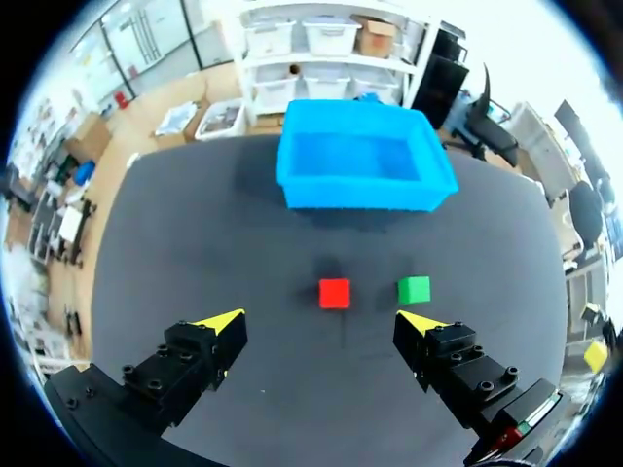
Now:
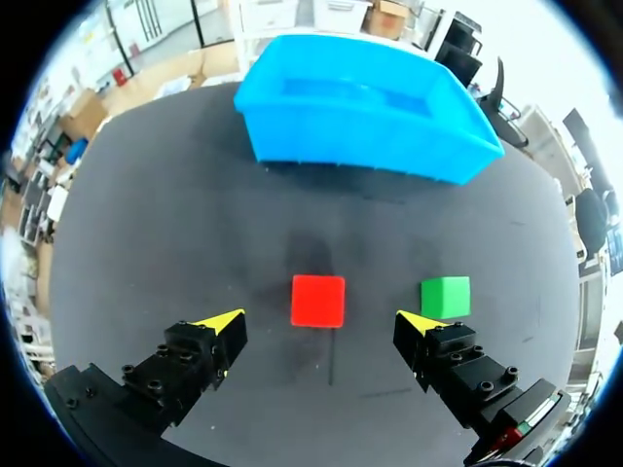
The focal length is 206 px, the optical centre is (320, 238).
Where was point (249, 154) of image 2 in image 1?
[280, 202]
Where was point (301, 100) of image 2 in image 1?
[319, 178]
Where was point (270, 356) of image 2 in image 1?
[307, 330]
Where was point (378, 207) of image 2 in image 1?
[368, 235]
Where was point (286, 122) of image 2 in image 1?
[310, 188]
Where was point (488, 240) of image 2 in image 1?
[453, 249]
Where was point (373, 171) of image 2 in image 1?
[365, 210]
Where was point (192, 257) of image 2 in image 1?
[252, 273]
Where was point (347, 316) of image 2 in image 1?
[352, 303]
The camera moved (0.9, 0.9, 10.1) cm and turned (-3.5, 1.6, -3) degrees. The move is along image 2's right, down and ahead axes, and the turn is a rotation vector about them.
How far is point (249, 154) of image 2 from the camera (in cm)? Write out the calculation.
In image 1: (280, 202)
Lens distortion: too large to triangulate
Estimated depth ≈ 17.2 cm
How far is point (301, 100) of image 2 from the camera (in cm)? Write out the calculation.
In image 1: (319, 178)
Lens distortion: too large to triangulate
Estimated depth ≈ 10.7 cm
